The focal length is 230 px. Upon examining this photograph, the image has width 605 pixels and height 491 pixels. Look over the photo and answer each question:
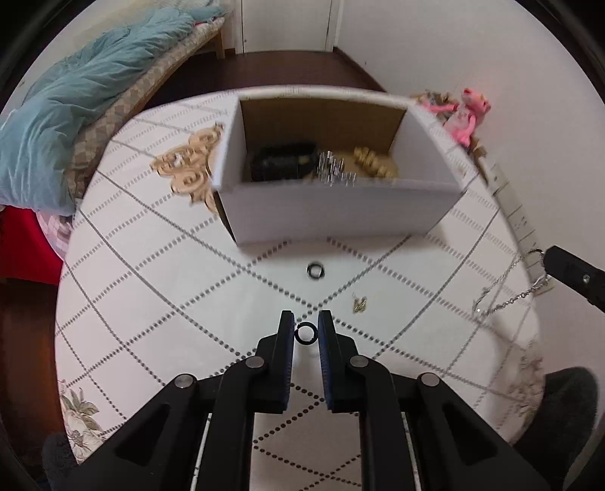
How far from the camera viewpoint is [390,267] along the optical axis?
18.9 cm

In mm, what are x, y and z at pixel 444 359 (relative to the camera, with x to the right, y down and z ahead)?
(119, 87, 156)

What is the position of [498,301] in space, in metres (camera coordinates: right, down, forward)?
(0.210, 0.048, 0.181)

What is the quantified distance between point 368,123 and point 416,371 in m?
0.240

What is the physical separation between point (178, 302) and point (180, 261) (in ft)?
0.116

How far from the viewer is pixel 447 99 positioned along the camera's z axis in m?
0.626

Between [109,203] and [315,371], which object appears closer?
[315,371]

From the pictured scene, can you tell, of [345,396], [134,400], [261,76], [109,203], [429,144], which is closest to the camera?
[345,396]

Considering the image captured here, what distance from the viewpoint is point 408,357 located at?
0.157m

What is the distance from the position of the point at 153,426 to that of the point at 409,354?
17.3 cm

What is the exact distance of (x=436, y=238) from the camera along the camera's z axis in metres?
0.206

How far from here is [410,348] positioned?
0.160m

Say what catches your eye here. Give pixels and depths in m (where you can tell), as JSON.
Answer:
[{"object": "small gold earring", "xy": [359, 303], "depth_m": 0.174}, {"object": "small black ring", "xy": [305, 334]}, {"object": "thin silver chain", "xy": [509, 301]}, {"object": "open white cardboard box", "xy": [332, 212], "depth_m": 0.158}, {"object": "white tablecloth", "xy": [169, 301], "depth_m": 0.161}, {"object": "blue quilt", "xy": [83, 113]}]

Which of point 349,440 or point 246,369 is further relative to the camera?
point 349,440

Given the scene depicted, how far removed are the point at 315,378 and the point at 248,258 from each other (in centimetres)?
10.5

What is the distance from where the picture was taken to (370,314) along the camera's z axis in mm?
170

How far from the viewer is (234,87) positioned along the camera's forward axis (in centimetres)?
112.9

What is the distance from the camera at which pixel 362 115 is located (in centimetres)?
20.2
